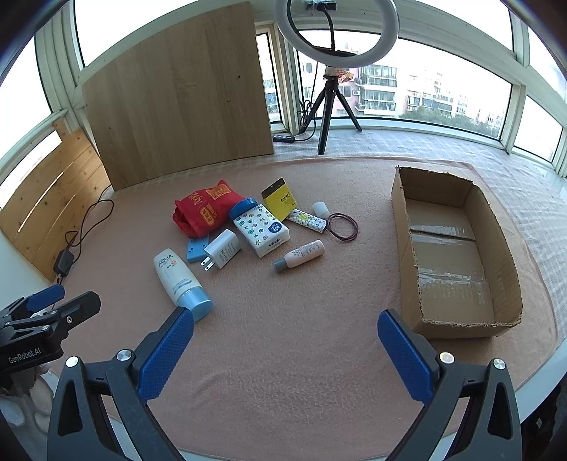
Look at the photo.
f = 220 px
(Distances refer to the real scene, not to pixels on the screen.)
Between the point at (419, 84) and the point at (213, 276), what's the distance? About 770 millimetres.
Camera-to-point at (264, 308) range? About 265 millimetres.
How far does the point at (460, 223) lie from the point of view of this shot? About 292 millimetres.
